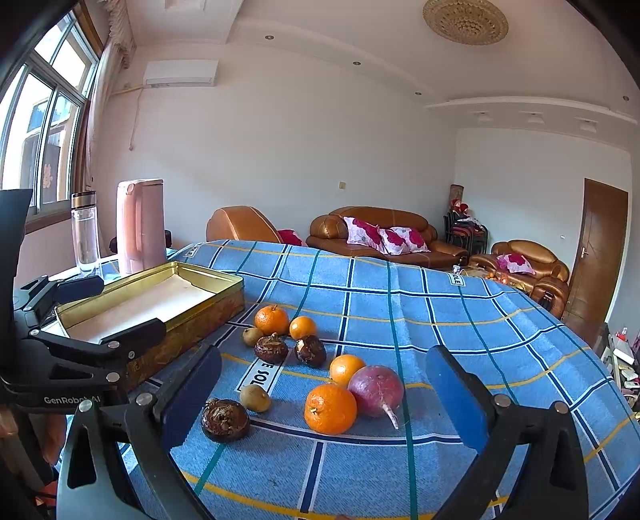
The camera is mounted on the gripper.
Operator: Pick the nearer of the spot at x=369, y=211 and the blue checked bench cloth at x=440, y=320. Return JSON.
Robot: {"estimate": "blue checked bench cloth at x=440, y=320"}
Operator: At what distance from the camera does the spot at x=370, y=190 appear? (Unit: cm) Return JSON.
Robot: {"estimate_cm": 317}
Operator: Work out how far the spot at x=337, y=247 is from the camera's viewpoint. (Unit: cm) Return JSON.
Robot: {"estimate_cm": 241}
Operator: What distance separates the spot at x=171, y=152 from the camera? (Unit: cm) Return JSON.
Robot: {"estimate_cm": 191}
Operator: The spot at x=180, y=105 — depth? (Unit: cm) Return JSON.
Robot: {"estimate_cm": 174}
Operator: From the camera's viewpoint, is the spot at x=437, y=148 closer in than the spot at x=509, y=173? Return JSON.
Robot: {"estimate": false}
